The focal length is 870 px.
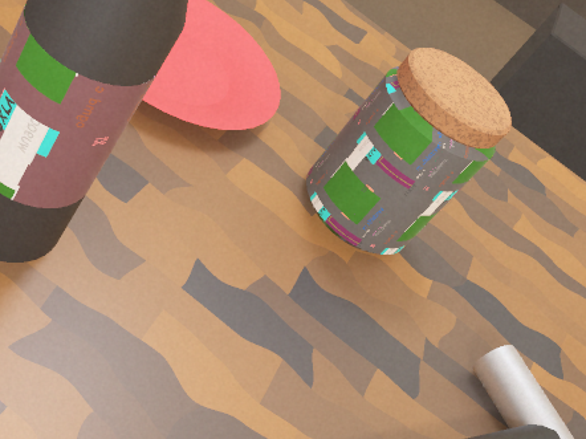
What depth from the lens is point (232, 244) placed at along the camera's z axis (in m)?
0.488

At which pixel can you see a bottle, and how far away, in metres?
[98,25], 0.309 metres

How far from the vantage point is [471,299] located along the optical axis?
1.908 ft

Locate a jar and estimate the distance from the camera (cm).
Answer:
[407, 151], 49.6 cm

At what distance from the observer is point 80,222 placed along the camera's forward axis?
43.6 cm

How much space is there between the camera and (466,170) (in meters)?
0.505

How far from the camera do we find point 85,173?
368 mm

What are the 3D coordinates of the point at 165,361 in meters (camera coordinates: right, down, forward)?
(-0.060, 0.066, 0.409)

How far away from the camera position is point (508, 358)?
0.514 meters

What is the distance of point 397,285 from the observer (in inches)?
21.54

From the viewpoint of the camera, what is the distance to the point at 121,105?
0.342 metres

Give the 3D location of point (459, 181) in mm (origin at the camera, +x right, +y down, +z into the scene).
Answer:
(95, -23, 513)

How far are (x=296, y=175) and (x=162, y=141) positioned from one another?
97mm
